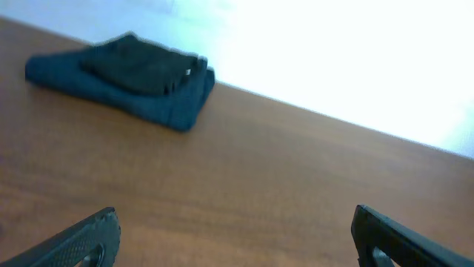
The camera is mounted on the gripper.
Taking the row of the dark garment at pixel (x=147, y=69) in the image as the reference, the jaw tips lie below it.
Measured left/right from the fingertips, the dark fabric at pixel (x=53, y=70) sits 0.28 m left.
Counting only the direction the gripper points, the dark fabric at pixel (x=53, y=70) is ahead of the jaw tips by 0.29 m.
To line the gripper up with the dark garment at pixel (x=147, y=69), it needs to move 0.15 m left.
